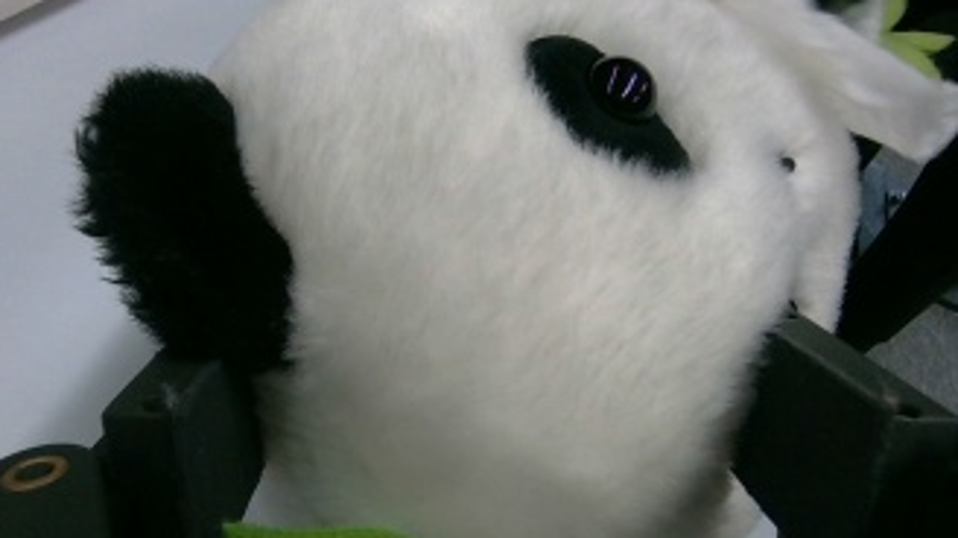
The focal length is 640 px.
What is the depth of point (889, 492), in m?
0.063
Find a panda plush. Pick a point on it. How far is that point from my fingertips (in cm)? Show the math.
Where the fingertips would meet: pixel (489, 332), depth ≈ 11.4 cm
Panda plush: pixel (480, 209), depth ≈ 7.7 cm
Forward = object depth − fingertip depth = 7.7 − 11.4 = -3.7 cm
Right of the fingertips ≈ -0.4 cm
Down from the fingertips ≈ -1.7 cm
Distance = √(forward² + right² + down²) = √((-3.7)² + (-0.4)² + (-1.7)²) = 4.1 cm
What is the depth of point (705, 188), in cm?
8.3
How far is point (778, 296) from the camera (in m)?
0.086
